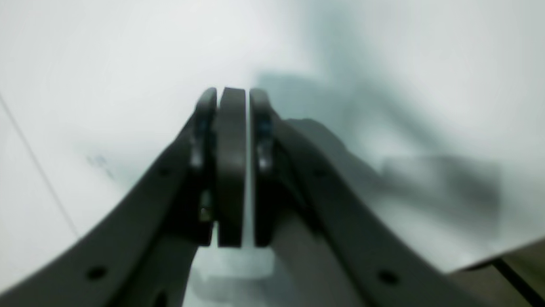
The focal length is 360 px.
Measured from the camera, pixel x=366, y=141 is 6.5 in away.
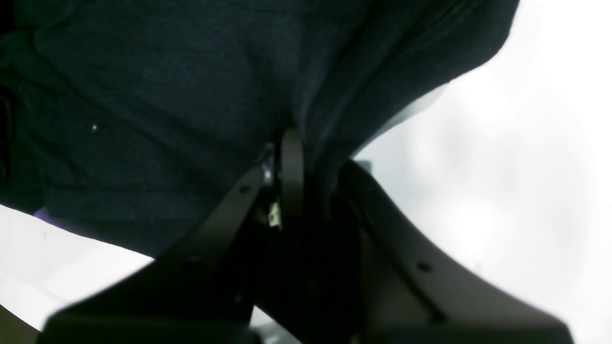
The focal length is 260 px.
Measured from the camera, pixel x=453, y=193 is 5.9 in away.
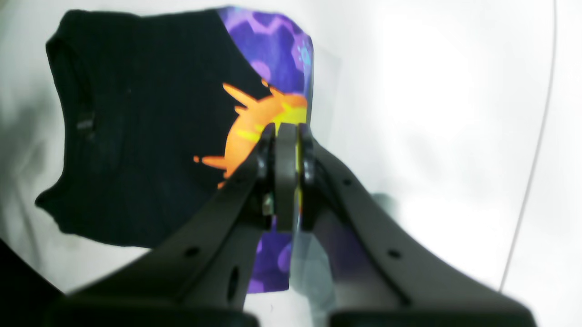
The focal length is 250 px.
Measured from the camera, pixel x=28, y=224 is 13.5 in away.
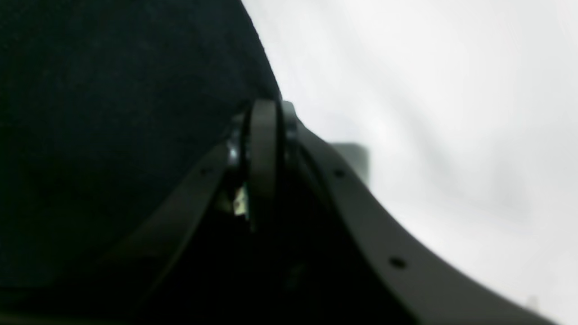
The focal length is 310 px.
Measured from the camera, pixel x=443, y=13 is 4.6 in away.
